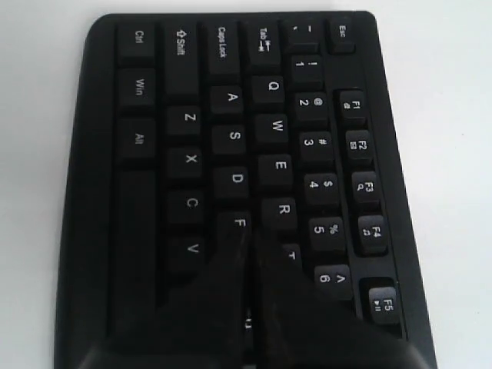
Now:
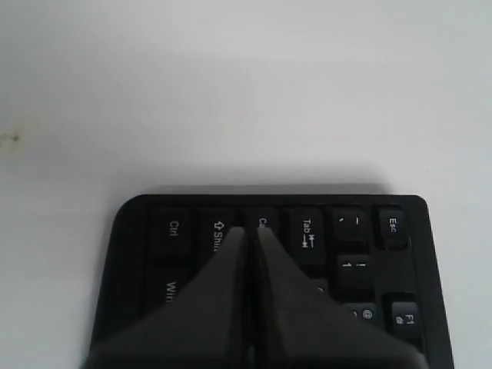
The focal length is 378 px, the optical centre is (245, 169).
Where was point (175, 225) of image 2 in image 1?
[140, 34]
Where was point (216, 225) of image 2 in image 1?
[178, 33]
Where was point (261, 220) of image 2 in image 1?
[220, 29]
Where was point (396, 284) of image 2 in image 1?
[345, 80]
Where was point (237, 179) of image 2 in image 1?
[200, 13]
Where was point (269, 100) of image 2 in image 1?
out of view
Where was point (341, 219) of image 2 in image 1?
[295, 27]
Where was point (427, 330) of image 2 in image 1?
[373, 116]
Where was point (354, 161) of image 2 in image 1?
out of view
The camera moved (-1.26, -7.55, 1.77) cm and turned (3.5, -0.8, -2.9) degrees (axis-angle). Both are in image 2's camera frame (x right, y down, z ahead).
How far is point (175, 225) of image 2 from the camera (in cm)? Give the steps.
In image 1: (140, 34)
Lens distortion: small
Without the rotation = (140, 34) rotated by (-3.5, 0.8, 2.9) degrees = (154, 55)
Shift in y = 55 - 225 = -170 px
Pixels from centre = 55 - 169 = -114 px
Depth = (focal length · move down - pixels from centre · move ahead) / shift = (378 · (-7.55) - (-114) · 1.77) / (-170) = (-2853.9 - (-201.78)) / (-170) = -2652.12 / (-170) = 15.6 cm
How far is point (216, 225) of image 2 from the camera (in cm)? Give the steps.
In image 1: (178, 33)
Lens distortion: small
Without the rotation = (178, 33) rotated by (-3.5, 0.8, 2.9) degrees = (191, 56)
Shift in y = 56 - 225 = -169 px
Pixels from centre = 56 - 169 = -113 px
Depth = (focal length · move down - pixels from centre · move ahead) / shift = (378 · (-7.55) - (-113) · 1.77) / (-169) = (-2853.9 - (-200.01)) / (-169) = -2653.89 / (-169) = 15.7 cm
